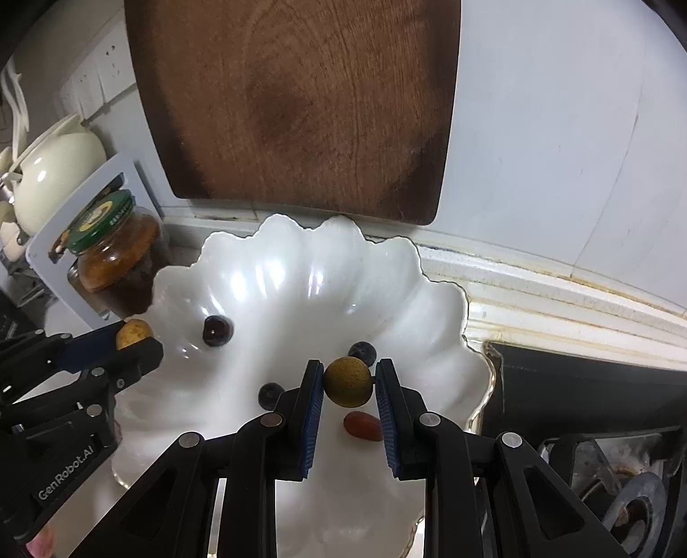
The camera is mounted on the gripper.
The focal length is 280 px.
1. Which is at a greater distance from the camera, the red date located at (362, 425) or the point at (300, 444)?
the red date located at (362, 425)
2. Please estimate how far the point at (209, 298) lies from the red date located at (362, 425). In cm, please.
17.7 cm
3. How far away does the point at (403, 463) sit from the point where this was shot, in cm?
6.3 cm
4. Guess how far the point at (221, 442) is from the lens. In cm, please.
6.9 cm
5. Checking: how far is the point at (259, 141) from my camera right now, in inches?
7.1 in
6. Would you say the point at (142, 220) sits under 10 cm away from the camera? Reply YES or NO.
NO
